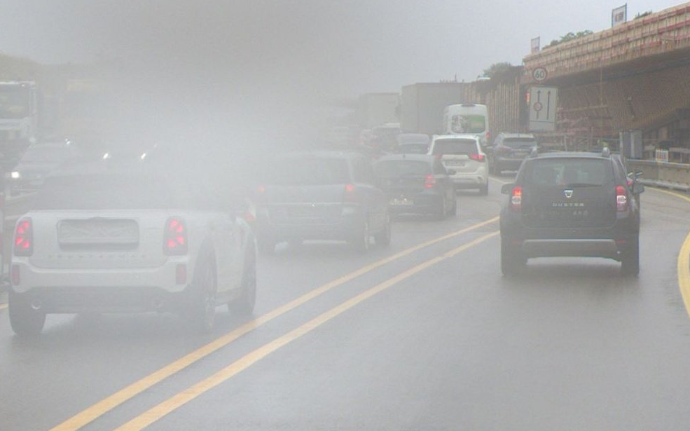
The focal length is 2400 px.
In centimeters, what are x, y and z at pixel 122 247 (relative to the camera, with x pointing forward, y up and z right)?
(2067, -28, -191)

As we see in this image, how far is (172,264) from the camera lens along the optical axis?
2070 centimetres

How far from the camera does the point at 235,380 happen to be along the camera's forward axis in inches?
676

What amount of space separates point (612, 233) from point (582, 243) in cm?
97

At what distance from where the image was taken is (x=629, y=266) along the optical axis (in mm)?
29040

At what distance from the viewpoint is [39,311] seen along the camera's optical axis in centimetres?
2063

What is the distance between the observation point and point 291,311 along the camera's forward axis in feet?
80.5

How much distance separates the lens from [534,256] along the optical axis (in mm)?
30288

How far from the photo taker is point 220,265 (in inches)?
818

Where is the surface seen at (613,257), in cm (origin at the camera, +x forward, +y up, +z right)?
(3100, -54, 347)

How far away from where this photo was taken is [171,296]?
2067 cm

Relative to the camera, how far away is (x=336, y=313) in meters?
23.9

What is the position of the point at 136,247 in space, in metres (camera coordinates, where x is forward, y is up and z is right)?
(20.70, -0.27, -1.80)
